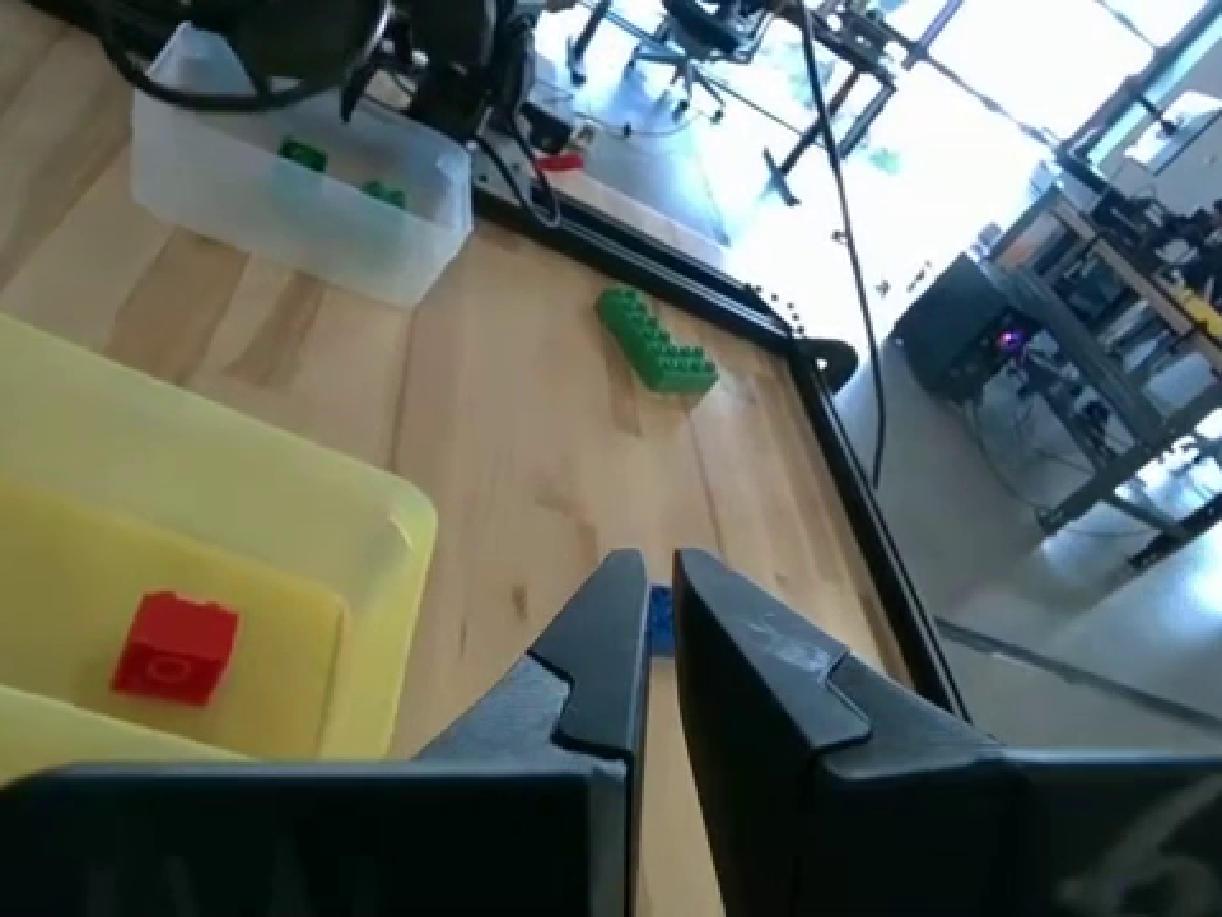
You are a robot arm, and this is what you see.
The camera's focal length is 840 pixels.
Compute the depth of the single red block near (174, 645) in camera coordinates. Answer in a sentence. The single red block near (174, 645) has a depth from the camera of 26.8cm.
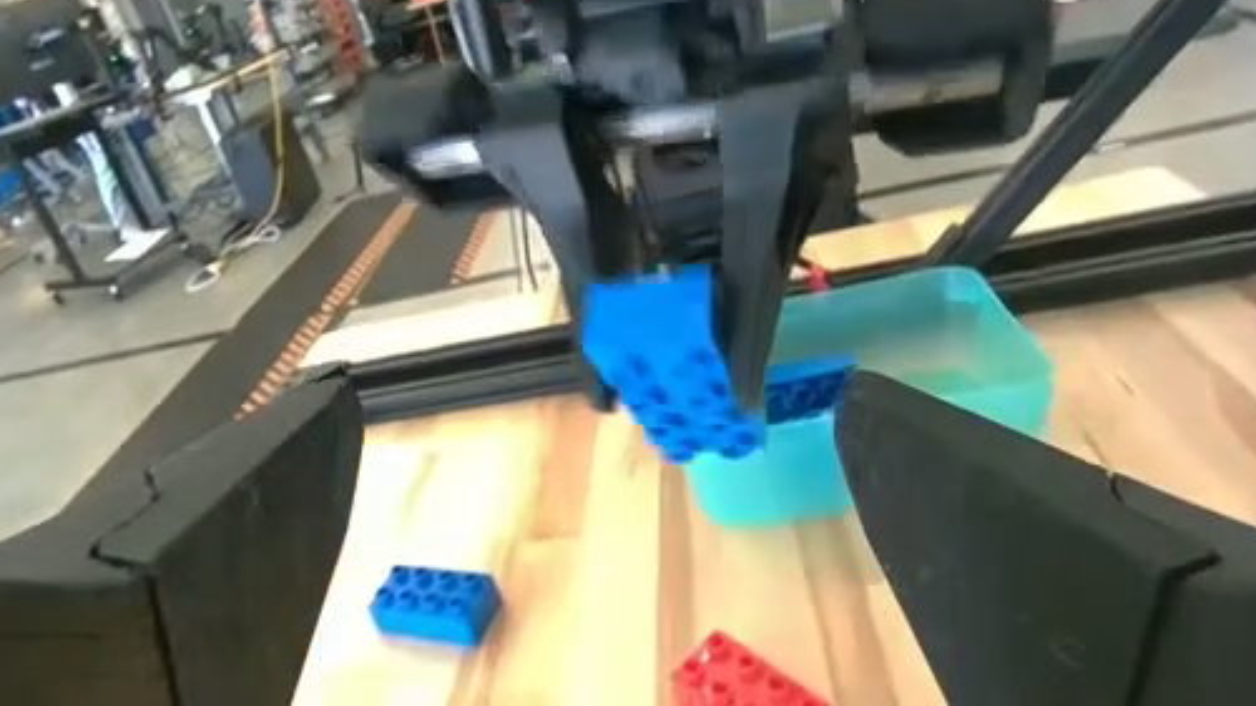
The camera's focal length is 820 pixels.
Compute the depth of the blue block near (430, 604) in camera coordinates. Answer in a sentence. The blue block near (430, 604) has a depth from the camera of 42.3cm.
